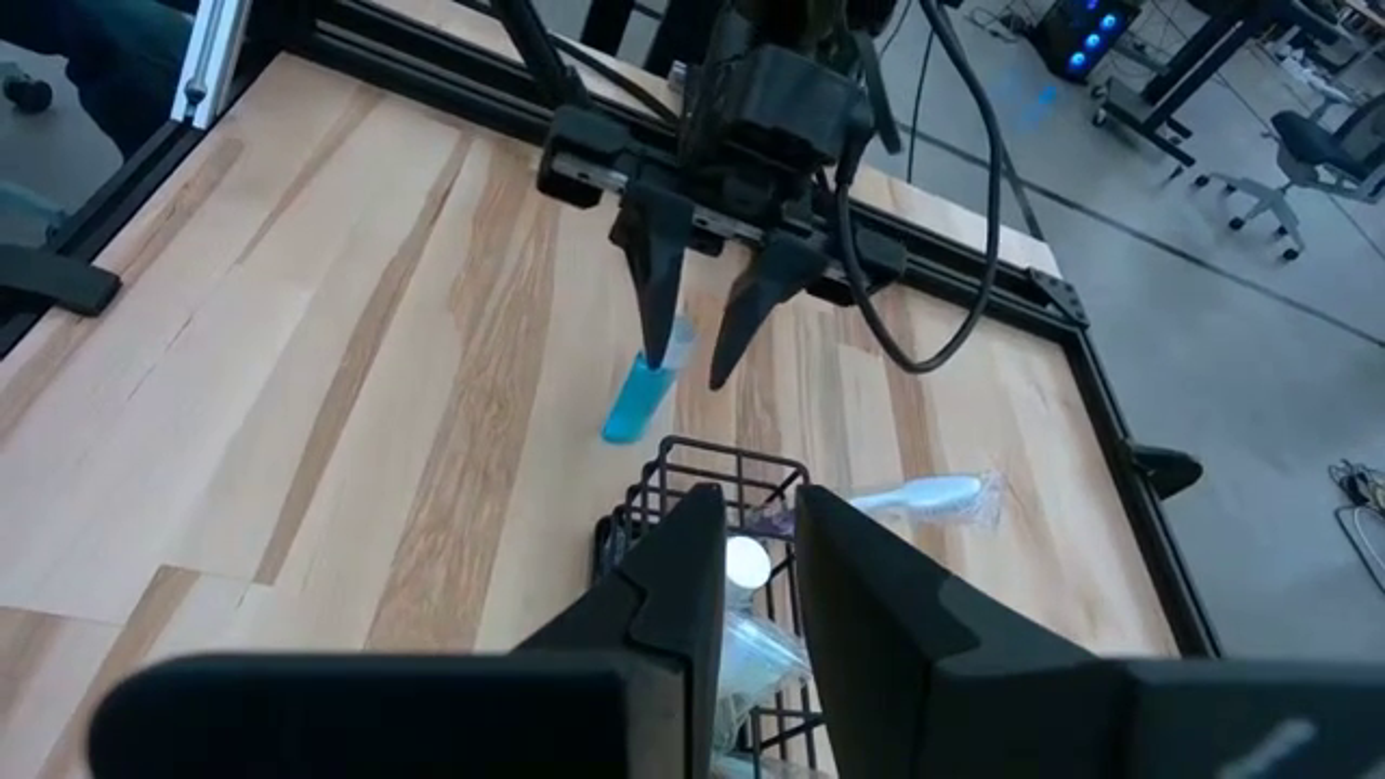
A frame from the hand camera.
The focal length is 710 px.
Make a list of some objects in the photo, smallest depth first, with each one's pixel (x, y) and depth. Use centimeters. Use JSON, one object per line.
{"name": "clear plastic bag", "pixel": [758, 656], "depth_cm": 16.2}
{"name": "clear plastic bag", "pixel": [961, 500], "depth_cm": 28.1}
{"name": "black wire basket", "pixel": [754, 485], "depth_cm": 40.9}
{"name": "office chair", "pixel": [1349, 161], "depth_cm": 374.5}

